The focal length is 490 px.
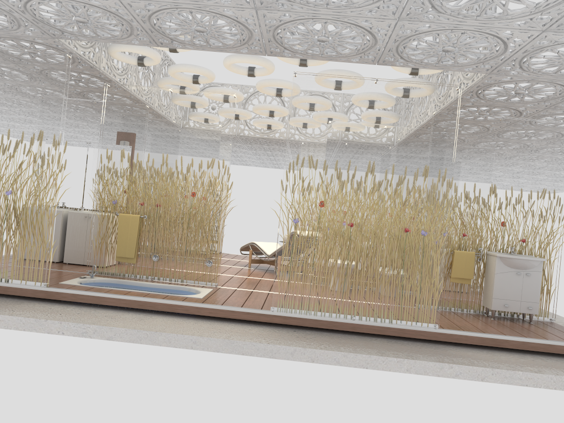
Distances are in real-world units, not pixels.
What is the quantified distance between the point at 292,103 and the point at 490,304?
11.6 ft

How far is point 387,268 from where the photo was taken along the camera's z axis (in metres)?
5.21

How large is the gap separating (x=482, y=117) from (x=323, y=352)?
386 centimetres

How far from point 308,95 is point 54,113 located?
2799 millimetres

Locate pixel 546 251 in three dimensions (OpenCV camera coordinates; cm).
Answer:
(344, 52, 635)

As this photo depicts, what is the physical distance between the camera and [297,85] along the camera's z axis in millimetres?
5273

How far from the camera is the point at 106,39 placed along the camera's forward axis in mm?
5403

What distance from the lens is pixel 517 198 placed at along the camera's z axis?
6377 millimetres

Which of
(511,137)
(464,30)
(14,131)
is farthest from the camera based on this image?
(511,137)

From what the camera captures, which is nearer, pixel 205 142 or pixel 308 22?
pixel 308 22

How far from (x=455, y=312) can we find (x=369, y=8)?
13.5ft

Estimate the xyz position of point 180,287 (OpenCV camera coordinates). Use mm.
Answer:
(-1308, 980, 6319)

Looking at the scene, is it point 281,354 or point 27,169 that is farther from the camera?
point 27,169

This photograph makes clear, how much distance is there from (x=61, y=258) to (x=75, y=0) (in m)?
4.30

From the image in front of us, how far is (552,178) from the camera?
6360mm

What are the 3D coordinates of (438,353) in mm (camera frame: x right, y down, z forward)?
(1549, 1407, 4828)

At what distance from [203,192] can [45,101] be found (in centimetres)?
217

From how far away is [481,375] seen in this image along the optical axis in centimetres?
449

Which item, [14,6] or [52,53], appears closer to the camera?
[14,6]

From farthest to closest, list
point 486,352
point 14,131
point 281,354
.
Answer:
point 14,131 → point 486,352 → point 281,354

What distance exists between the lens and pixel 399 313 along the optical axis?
520 centimetres

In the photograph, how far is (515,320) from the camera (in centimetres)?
619

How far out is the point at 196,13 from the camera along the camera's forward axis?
4416 mm
